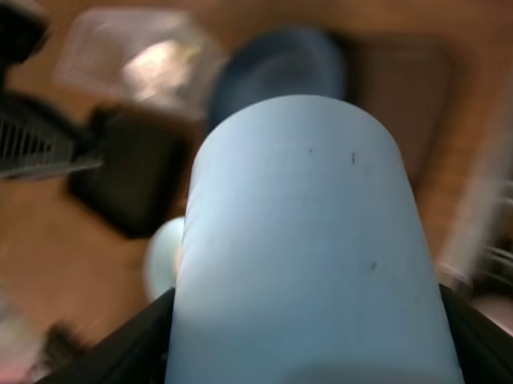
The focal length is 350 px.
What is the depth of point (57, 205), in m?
0.702
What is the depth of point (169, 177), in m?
0.546
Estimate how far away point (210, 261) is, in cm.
7.6
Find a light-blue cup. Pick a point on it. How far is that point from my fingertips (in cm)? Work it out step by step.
Where the fingertips would meet: pixel (298, 317), depth ≈ 9.5 cm
Light-blue cup: pixel (308, 305), depth ≈ 6.6 cm
Forward = object depth − fingertip depth = 6.6 − 9.5 = -2.9 cm
Right of the fingertips ≈ 0.2 cm
Down from the fingertips ≈ -1.3 cm
Straight-line distance = √(forward² + right² + down²) = √((-2.9)² + 0.2² + (-1.3)²) = 3.2 cm
